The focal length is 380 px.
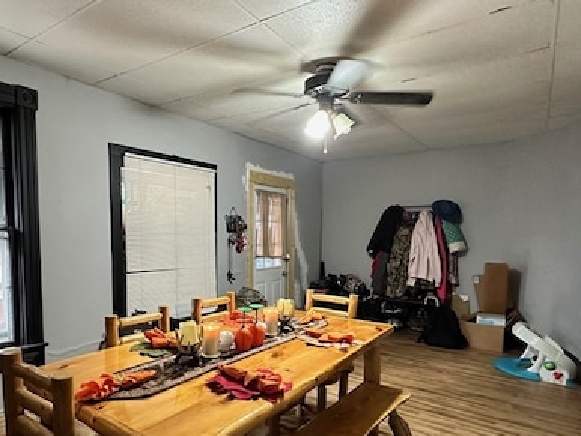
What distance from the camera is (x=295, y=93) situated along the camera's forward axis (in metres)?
3.10

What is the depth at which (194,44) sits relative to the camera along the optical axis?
2265 millimetres

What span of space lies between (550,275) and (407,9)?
12.3ft

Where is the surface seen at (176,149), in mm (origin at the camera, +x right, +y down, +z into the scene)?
(-1075, -608, 3516)

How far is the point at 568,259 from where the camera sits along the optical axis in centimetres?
440

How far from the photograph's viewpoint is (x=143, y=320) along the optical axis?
194cm

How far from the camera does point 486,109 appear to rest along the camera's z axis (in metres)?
3.67

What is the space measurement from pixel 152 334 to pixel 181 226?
1.79 meters

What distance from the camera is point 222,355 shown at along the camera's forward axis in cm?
169

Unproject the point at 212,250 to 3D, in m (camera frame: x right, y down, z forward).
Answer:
(-0.82, 0.35, 3.83)

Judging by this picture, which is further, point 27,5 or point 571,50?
point 571,50

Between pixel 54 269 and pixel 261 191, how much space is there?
8.58ft

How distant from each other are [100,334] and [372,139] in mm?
3503

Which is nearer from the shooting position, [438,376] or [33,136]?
[33,136]

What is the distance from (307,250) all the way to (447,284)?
1848mm

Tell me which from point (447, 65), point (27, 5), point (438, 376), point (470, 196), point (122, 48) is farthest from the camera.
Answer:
point (470, 196)

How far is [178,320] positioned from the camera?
3364mm

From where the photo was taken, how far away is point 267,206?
481cm

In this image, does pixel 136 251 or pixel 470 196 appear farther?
pixel 470 196

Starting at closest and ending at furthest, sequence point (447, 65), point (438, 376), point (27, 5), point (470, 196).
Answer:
point (27, 5), point (447, 65), point (438, 376), point (470, 196)

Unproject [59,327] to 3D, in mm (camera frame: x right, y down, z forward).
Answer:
(-1666, 787, 2471)

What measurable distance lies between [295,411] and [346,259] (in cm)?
319

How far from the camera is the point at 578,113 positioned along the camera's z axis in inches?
156
